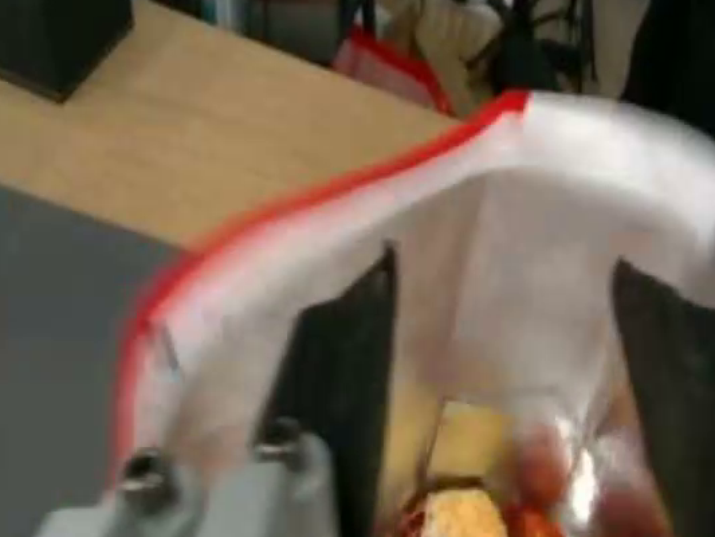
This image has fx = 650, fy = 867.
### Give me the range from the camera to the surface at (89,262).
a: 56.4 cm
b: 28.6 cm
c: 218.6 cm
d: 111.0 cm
a

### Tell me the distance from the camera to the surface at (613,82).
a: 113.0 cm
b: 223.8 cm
b

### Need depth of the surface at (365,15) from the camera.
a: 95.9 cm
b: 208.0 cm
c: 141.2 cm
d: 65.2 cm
c

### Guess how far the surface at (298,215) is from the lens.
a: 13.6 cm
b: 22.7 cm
b

